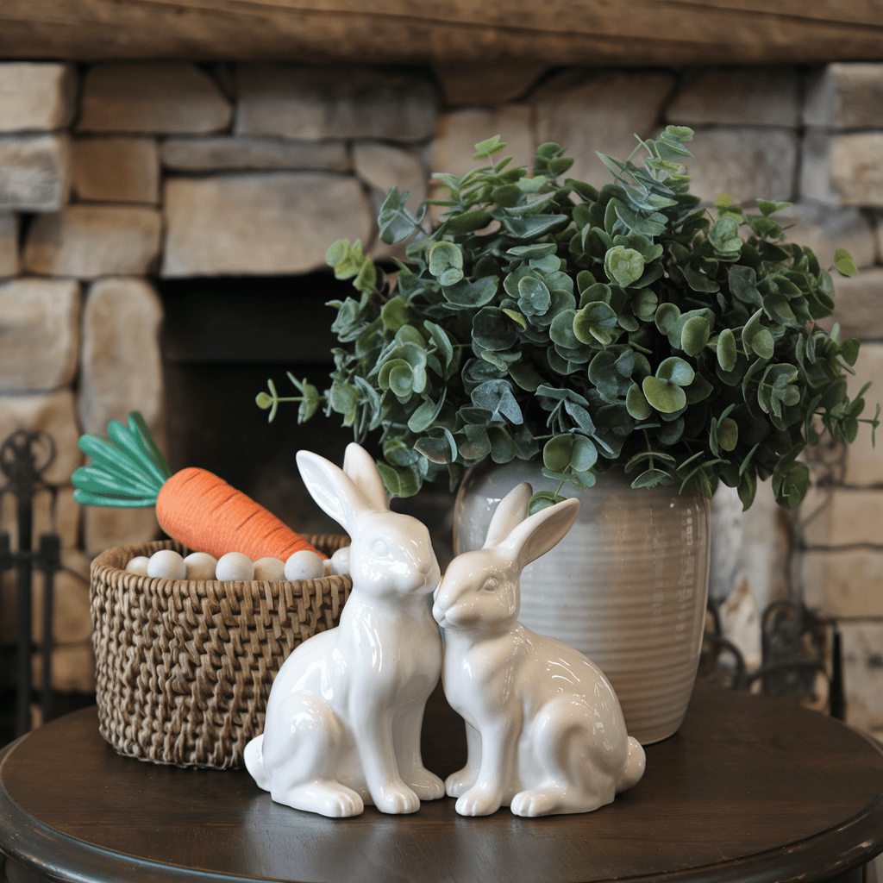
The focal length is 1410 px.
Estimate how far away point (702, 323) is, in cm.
85.1
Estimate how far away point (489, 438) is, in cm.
89.3
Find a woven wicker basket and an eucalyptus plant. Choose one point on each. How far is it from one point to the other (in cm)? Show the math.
Woven wicker basket: at (196, 654), depth ~ 85.9 cm
Eucalyptus plant: at (588, 333), depth ~ 85.5 cm
Gap across the image ~ 30.8 cm
Depth gap = 85.9 - 85.5 = 0.4 cm
Straight-line distance = sqrt(gap across the image**2 + depth gap**2) = sqrt(30.8**2 + 0.4**2) = 30.8 cm
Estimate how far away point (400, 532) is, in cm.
77.7
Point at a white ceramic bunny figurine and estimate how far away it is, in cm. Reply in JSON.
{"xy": [359, 664], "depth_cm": 78.3}
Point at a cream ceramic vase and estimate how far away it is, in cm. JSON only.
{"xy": [613, 585], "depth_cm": 89.4}
